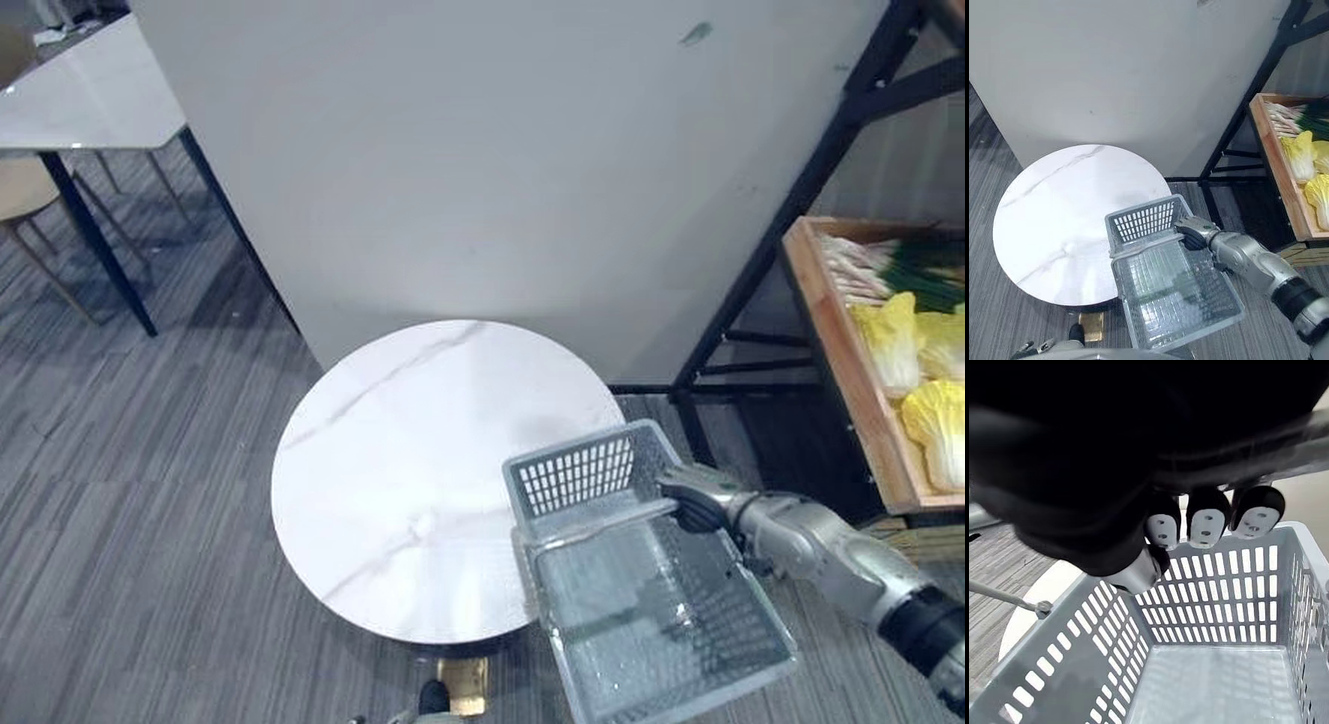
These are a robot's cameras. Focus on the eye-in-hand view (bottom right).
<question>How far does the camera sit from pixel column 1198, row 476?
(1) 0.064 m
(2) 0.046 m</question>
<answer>1</answer>
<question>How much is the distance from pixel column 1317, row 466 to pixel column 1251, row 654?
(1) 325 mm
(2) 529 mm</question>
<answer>1</answer>
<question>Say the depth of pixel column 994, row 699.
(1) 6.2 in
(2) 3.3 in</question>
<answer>1</answer>
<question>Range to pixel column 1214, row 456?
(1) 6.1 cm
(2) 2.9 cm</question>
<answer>1</answer>
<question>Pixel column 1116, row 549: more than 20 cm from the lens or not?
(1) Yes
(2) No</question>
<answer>2</answer>
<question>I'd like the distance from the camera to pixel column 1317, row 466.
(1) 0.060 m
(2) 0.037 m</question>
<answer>1</answer>
